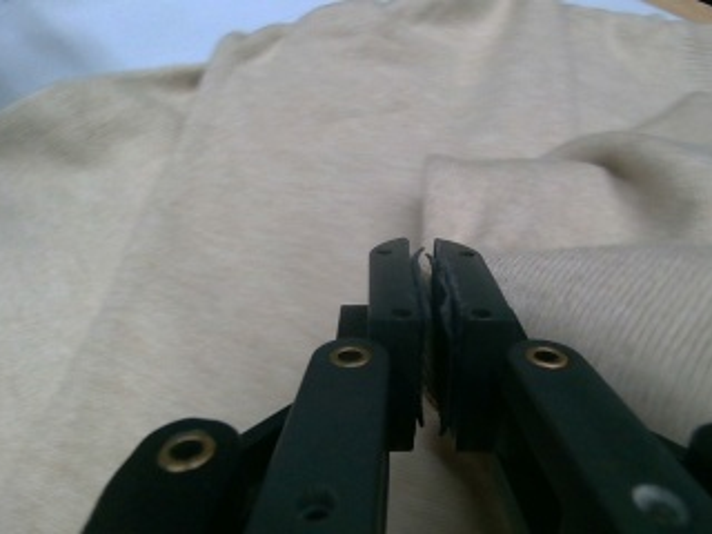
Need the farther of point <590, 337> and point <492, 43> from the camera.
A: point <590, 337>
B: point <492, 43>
B
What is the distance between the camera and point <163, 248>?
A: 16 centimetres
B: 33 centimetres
A
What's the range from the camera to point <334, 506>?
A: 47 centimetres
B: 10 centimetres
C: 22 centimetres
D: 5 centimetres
D
